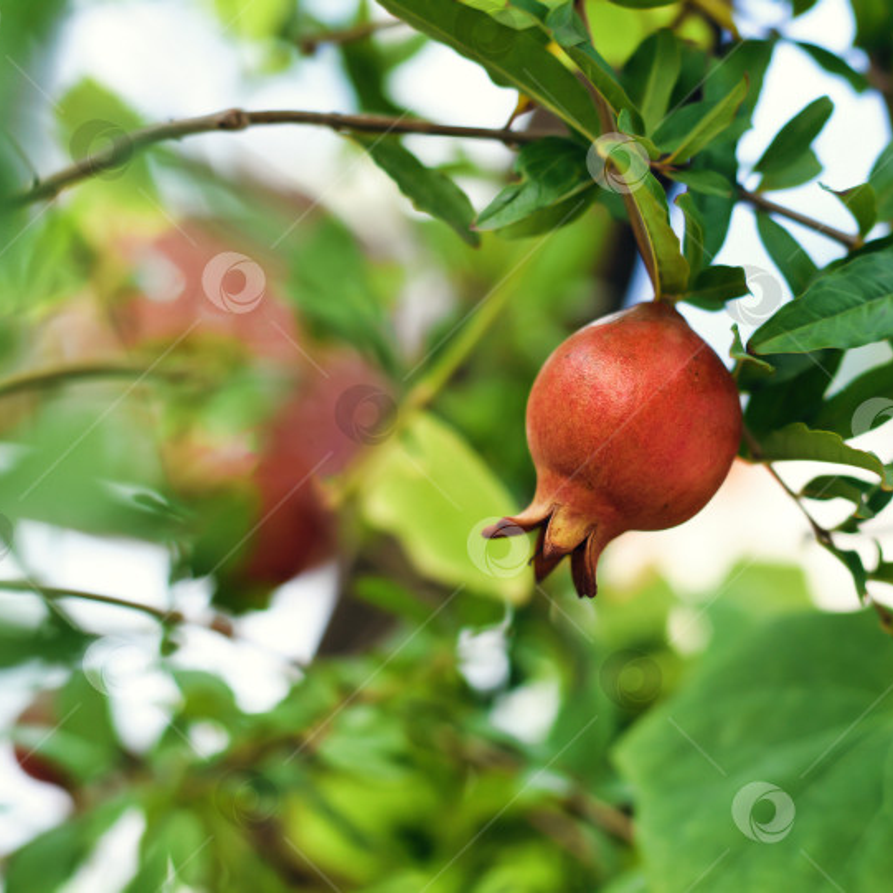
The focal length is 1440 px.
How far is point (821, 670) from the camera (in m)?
0.431
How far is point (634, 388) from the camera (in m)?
0.302
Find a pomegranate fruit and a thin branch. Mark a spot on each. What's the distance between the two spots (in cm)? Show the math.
Pomegranate fruit: pixel (623, 438), depth ≈ 30.2 cm
Thin branch: pixel (245, 124), depth ≈ 32.0 cm
Difference in the image plane ≈ 10.9 cm
Depth difference = 32.0 − 30.2 = 1.8 cm
Distance = √(difference in the image plane² + depth difference²) = √(10.9² + 1.8²) = 11.0 cm
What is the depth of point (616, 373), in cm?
30.2
